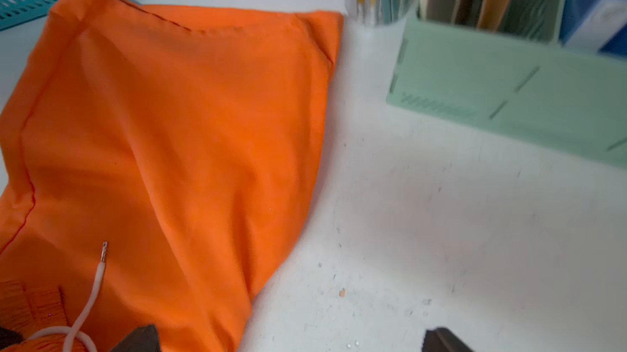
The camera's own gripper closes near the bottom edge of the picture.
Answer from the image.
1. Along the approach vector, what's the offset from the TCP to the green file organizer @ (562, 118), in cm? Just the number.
13.8
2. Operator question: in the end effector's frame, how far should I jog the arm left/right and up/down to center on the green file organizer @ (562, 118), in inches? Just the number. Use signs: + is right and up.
7.3, 1.4
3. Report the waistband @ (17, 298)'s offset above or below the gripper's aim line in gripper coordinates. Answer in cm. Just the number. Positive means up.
-9.1
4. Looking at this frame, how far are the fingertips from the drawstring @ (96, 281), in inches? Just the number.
9.0
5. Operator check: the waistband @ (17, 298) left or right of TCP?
left
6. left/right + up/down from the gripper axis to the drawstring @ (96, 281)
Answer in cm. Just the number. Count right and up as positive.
-17.5, -8.9
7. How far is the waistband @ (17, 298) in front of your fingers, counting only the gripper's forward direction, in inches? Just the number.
4.0
